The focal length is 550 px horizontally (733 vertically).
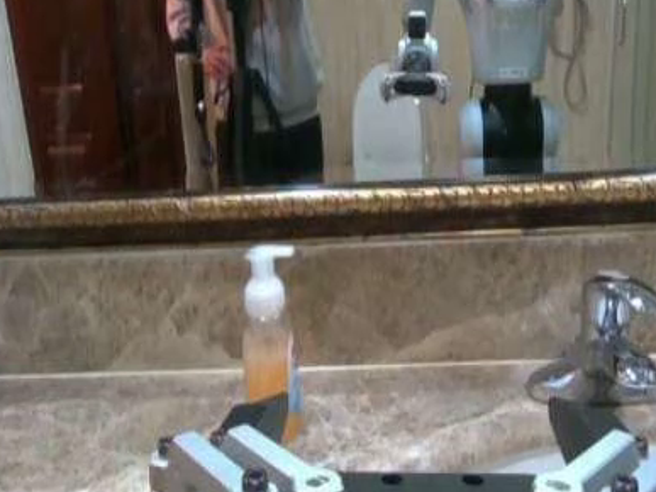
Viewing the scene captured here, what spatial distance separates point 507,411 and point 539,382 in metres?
0.033

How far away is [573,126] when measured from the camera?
1915mm

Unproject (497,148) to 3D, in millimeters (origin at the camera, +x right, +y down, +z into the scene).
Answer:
(314, -135, 973)

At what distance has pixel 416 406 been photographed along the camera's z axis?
18.02 inches

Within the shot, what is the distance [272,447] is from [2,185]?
97.2cm

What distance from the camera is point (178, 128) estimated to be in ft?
5.054

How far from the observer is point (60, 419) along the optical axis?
505 mm

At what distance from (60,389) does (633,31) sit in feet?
6.611

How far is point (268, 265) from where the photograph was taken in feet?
1.428

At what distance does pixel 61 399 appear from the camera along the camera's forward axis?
1.744 feet

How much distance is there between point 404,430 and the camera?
0.435 meters

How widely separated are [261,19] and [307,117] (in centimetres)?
18.9

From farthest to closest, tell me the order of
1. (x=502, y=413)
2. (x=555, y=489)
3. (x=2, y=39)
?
(x=2, y=39) → (x=502, y=413) → (x=555, y=489)

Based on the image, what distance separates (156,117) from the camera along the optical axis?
1.538 metres

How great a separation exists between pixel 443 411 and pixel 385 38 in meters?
1.868

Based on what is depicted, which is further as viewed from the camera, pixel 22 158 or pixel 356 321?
pixel 22 158

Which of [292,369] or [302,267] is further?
[302,267]

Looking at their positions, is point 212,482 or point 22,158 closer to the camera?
point 212,482

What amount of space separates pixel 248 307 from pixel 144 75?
4.000 feet

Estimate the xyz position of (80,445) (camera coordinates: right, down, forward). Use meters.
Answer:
(-0.199, 0.121, 0.474)

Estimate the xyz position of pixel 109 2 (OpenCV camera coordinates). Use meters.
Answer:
(-0.562, -0.477, 1.486)

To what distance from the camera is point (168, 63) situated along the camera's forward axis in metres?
1.506

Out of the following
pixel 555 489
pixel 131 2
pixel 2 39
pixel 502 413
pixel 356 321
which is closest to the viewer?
pixel 555 489
